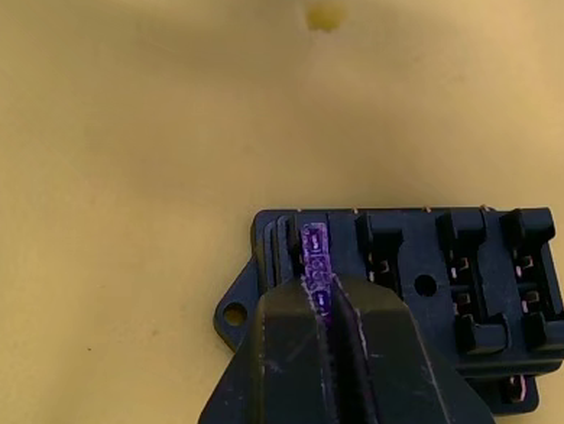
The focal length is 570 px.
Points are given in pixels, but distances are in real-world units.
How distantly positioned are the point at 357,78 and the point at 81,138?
77 mm

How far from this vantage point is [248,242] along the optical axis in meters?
0.140

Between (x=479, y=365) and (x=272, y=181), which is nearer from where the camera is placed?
(x=479, y=365)

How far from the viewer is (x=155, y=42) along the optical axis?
156 millimetres

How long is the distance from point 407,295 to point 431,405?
6.3 cm

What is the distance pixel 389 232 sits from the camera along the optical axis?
0.127 meters

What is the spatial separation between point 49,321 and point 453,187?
108mm

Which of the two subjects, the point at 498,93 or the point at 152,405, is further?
the point at 498,93

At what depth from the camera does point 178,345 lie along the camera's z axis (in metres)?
0.128

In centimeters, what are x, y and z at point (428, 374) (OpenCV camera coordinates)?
(1.8, 1.9, 6.7)

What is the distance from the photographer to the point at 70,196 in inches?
5.35

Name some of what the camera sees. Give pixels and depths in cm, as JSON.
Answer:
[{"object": "thin purplish fuse", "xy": [315, 258], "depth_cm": 11.2}]

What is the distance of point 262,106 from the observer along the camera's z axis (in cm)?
15.5

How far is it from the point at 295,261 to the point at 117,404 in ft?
0.165

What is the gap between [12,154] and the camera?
0.137m

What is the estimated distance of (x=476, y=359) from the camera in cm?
12.3

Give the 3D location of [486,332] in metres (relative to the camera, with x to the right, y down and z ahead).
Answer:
(0.043, 0.025, 0.120)

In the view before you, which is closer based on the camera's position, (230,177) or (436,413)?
(436,413)
